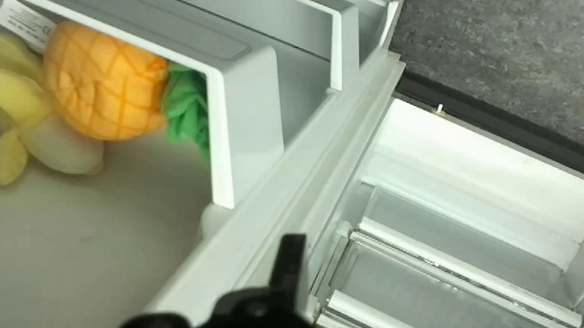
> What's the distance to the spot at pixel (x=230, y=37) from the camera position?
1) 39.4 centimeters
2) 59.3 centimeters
1) 39.4 centimeters
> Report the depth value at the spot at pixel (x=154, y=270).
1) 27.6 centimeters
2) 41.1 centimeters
2) 41.1 centimeters
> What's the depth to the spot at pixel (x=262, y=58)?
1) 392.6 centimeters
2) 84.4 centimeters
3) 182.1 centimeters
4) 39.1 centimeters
4) 39.1 centimeters
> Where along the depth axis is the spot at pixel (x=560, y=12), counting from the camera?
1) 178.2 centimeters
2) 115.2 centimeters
2) 115.2 centimeters
